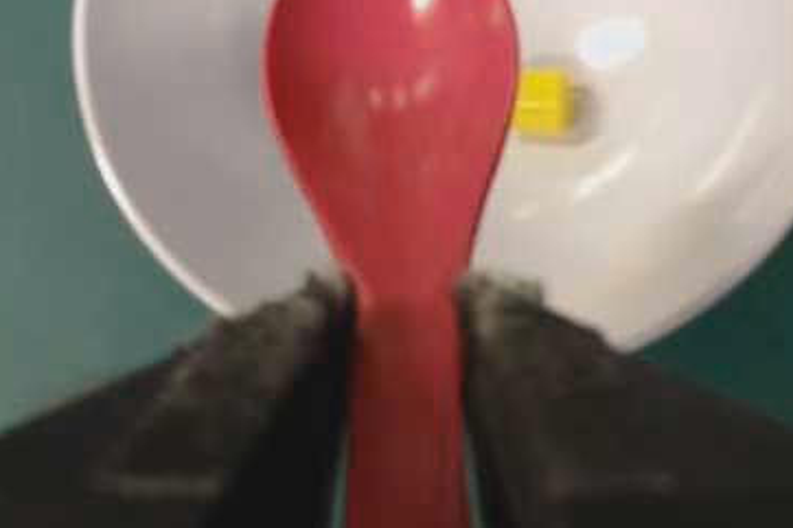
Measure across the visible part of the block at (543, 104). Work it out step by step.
Real span ≈ 1.5 cm
Edges: (543, 69), (543, 136)
Span in pixels = 136 - 69 = 67 px
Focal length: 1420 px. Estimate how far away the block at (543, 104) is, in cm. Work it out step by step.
Distance = focal length · real span / span in pixels = 1420 · 1.5 / 67 = 31.8 cm
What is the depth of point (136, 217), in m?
0.269
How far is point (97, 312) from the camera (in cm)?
32.6
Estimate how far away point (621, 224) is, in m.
0.310
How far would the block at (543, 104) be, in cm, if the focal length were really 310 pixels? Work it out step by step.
Distance = focal length · real span / span in pixels = 310 · 1.5 / 67 = 6.9 cm
